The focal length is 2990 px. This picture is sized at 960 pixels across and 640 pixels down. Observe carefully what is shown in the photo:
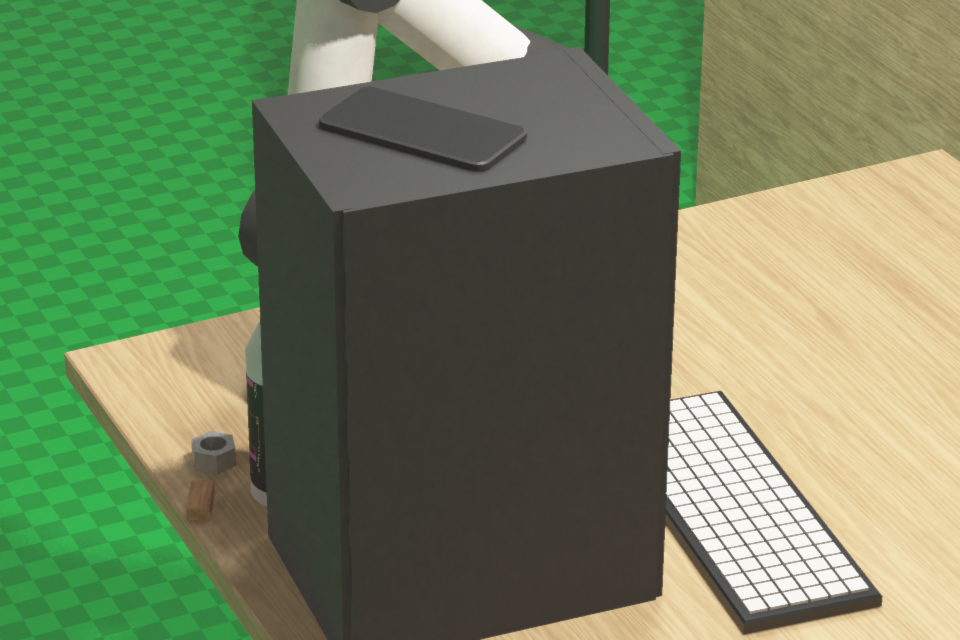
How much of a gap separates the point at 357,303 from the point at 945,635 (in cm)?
60.8

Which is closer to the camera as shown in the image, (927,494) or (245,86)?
(927,494)

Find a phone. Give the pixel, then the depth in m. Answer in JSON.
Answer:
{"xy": [423, 128], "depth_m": 2.399}

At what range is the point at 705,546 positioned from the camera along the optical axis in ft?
8.653

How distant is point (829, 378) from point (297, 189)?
0.746 meters

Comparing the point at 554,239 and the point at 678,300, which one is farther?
the point at 678,300

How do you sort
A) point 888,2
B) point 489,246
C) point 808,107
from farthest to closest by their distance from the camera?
point 808,107 → point 888,2 → point 489,246

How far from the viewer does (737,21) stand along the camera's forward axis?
426.6cm

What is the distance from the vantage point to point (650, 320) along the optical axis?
2.449 meters

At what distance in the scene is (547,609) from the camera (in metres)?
2.556

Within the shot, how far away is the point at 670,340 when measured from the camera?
2471mm

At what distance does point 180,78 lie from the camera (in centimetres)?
490.5

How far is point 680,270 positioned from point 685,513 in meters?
0.479

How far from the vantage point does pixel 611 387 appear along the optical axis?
2.467 metres

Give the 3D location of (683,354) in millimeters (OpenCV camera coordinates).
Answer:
(201, 34, 2957)

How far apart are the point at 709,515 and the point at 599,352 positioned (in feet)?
0.977

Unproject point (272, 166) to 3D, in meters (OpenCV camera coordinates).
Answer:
(-0.169, -0.125, 2.436)

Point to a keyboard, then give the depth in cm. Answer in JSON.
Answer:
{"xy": [753, 524], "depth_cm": 267.3}

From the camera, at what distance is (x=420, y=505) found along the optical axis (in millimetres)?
2453
